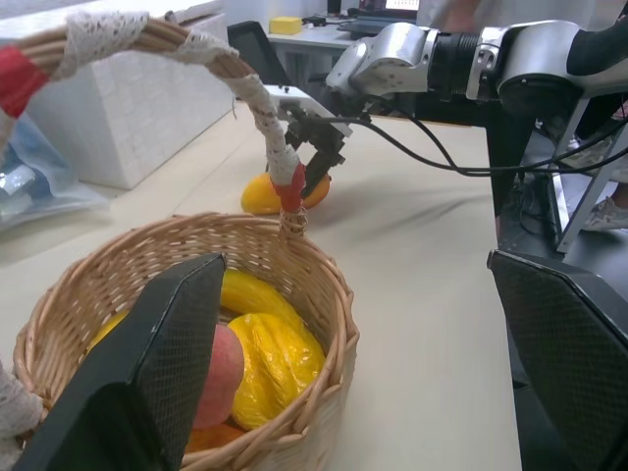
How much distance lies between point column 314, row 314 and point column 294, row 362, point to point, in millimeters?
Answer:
49 mm.
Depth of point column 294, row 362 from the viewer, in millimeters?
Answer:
255 mm.
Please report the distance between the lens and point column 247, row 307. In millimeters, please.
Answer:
314 mm.
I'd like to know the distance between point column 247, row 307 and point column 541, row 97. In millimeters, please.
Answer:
302 mm.
